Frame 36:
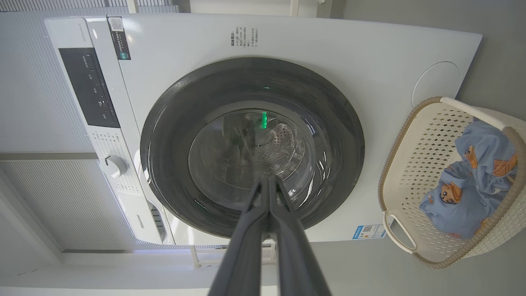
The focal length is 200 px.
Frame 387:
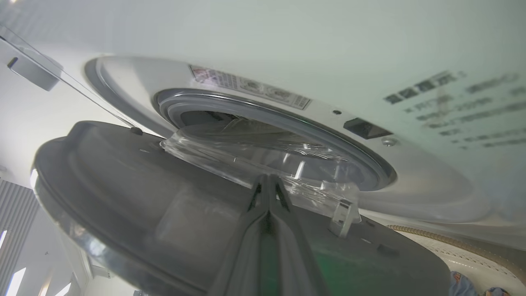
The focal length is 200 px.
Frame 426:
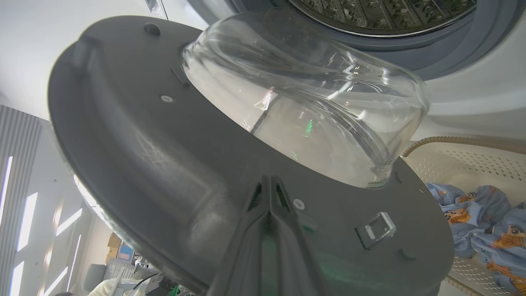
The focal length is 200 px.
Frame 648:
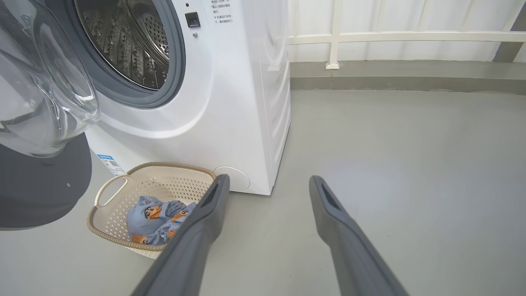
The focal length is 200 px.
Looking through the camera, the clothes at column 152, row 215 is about 47.1 cm away.
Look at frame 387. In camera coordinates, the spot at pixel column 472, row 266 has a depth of 34.6 cm.
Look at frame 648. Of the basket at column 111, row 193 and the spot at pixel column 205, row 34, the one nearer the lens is the spot at pixel column 205, row 34.
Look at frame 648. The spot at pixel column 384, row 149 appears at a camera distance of 67.4 cm.
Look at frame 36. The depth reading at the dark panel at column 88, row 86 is 37.3 cm.
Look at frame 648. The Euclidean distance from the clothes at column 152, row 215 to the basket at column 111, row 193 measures 12.9 cm.
